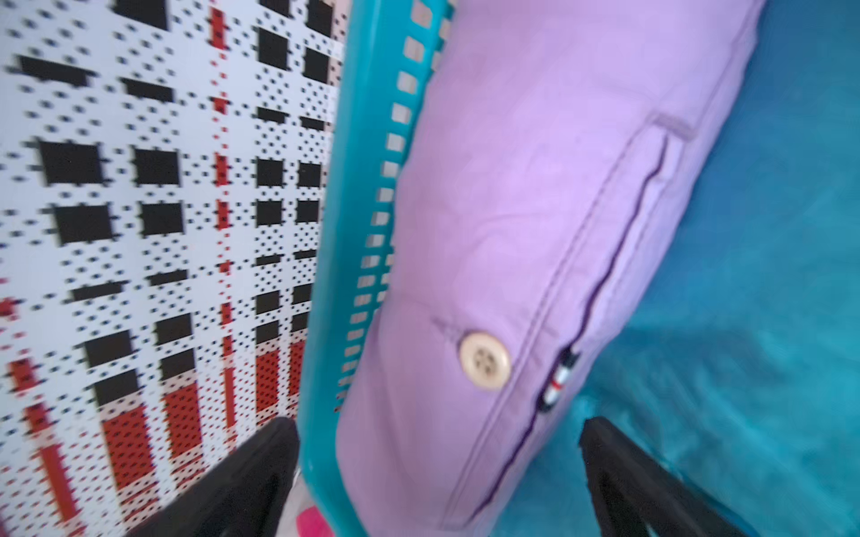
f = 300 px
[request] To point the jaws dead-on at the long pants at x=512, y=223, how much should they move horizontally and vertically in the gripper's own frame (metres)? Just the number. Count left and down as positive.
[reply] (-0.021, -0.060)
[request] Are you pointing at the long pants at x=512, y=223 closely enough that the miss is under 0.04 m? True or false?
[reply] false
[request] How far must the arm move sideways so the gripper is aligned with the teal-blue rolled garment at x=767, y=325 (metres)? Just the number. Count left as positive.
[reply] -0.082
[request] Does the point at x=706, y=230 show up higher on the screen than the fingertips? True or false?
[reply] true
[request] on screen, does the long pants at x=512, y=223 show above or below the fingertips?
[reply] above
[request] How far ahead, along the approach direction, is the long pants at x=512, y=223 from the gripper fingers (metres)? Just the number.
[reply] 0.016
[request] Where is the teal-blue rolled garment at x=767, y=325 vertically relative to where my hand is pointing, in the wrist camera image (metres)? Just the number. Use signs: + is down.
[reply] -0.042
